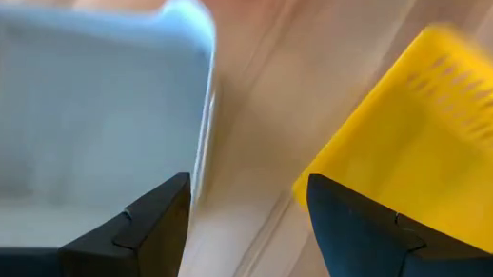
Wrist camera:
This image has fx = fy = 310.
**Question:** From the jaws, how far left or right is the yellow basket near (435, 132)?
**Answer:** Probably 0.128 m to the right.

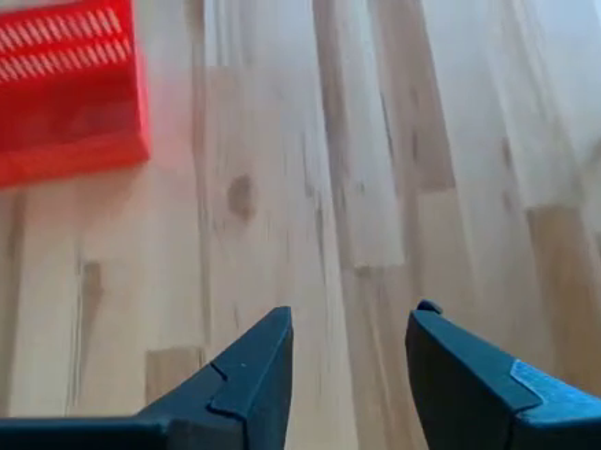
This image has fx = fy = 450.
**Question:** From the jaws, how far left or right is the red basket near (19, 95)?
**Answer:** Probably 0.236 m to the left.

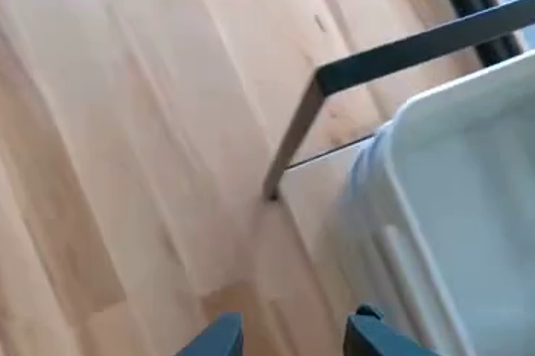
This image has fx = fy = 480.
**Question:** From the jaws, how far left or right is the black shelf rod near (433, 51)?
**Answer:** Probably 0.059 m to the right.

